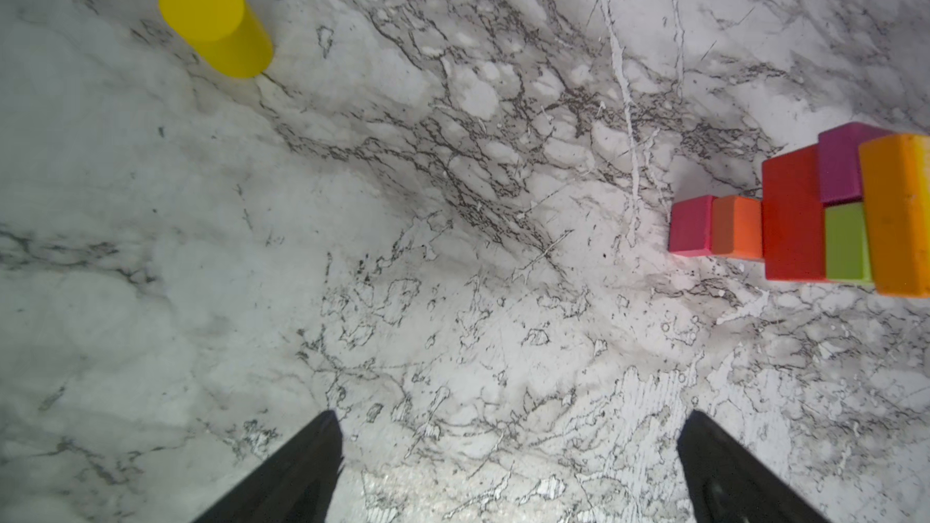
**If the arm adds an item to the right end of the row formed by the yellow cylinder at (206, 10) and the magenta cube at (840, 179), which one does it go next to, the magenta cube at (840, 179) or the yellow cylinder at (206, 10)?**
The magenta cube.

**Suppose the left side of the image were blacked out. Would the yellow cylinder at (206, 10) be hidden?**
Yes.

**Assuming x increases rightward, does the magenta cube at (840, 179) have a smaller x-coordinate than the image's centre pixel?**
No.

